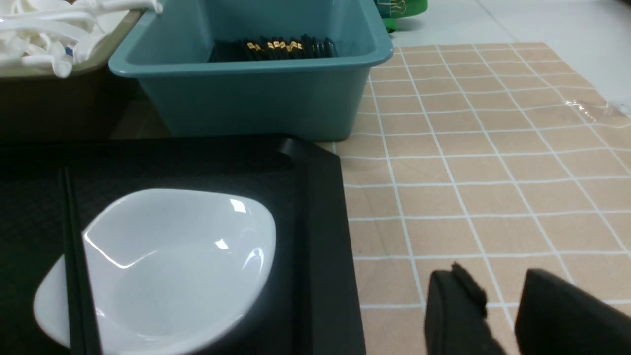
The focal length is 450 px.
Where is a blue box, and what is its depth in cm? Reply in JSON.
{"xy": [247, 104], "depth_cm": 37.0}
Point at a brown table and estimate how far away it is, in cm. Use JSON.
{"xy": [492, 172], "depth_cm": 37.2}
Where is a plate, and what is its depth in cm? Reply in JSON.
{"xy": [167, 256], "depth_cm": 29.3}
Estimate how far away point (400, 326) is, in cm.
25.5
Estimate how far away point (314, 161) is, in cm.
33.5
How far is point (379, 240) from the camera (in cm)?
31.1
